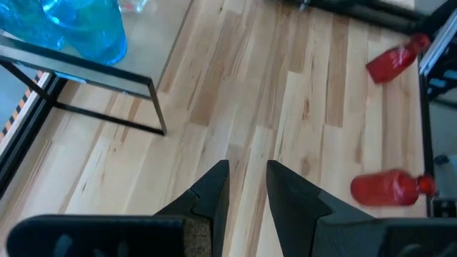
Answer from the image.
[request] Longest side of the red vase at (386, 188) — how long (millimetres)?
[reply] 128
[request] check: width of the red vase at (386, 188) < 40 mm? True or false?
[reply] false
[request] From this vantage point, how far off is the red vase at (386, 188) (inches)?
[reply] 13.9
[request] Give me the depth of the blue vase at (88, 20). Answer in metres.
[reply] 0.225
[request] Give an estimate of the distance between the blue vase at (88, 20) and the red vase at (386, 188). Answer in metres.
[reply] 0.447
